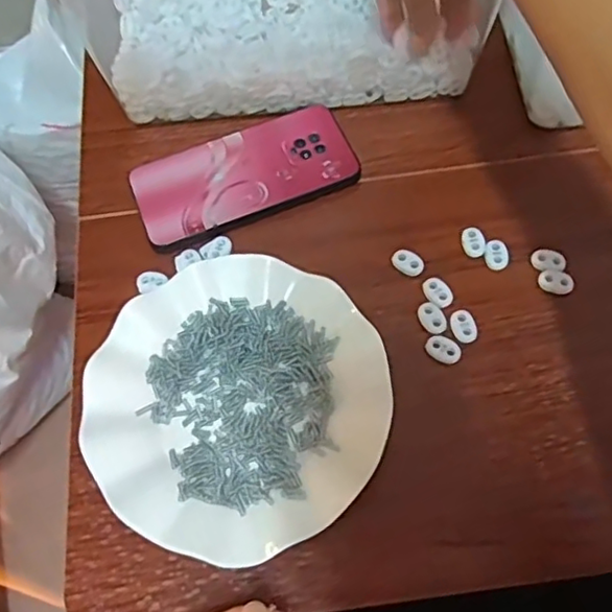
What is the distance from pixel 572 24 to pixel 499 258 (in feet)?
0.556

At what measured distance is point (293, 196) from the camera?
47.1 centimetres

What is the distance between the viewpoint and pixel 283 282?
1.400 ft

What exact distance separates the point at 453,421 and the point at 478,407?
0.019 m

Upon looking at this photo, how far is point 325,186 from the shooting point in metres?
0.471

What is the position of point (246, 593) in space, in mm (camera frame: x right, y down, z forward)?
(-33, 163, 362)

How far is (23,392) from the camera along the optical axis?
30.97 inches

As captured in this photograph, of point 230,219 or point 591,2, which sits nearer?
point 591,2

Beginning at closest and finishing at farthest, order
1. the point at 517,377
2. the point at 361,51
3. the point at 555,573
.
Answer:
the point at 555,573
the point at 517,377
the point at 361,51

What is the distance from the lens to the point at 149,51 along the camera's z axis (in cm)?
50.2

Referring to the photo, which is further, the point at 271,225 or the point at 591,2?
the point at 271,225

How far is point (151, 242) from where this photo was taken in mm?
457

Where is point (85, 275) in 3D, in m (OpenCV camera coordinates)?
(-0.158, -0.022, 0.458)

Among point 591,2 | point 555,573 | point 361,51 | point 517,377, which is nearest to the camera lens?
point 591,2

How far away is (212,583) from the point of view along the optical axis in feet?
1.202

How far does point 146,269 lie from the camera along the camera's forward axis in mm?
452

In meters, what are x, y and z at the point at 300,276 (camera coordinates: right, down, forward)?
(-0.004, -0.020, 0.424)

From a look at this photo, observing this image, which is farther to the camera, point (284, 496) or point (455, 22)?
point (455, 22)

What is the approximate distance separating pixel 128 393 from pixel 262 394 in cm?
8.5

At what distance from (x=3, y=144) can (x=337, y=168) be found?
49.2cm

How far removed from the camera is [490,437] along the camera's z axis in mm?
400

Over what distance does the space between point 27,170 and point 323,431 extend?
57.6 cm

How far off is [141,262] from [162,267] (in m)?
0.017
